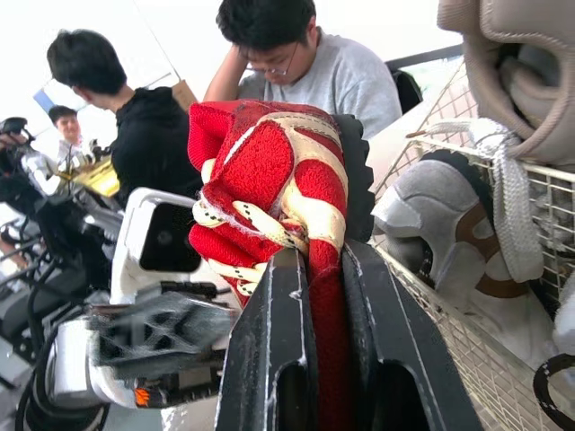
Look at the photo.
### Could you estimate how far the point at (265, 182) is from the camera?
Maybe 10.1 cm.

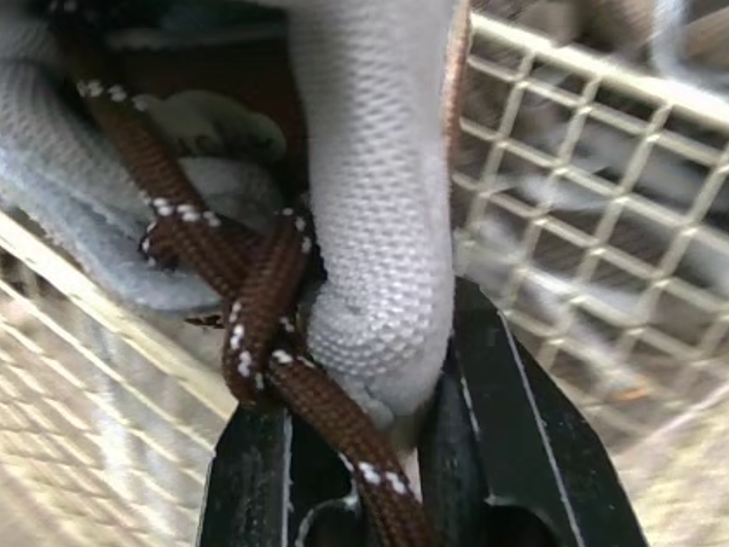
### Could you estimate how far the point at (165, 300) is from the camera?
Maybe 7.8 cm.

